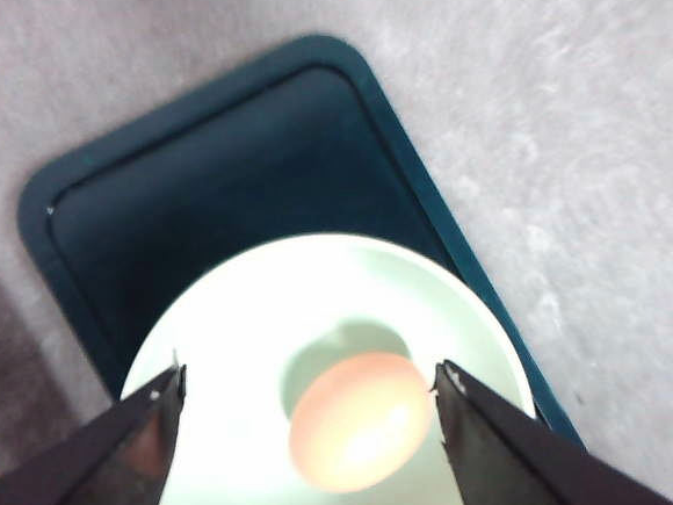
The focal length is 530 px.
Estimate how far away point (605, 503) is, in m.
0.074
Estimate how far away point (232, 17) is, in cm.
23.4
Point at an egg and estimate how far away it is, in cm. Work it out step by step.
Pixel: (362, 419)
Edges: (291, 456), (427, 388)
Span in the image = sqrt((427 - 291)^2 + (456 - 388)^2) = 152 px
Real span: about 5.9 cm
Depth = focal length * real span / span in the image = 530 * 5.9 / 152 = 20.6 cm
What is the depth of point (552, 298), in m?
0.240
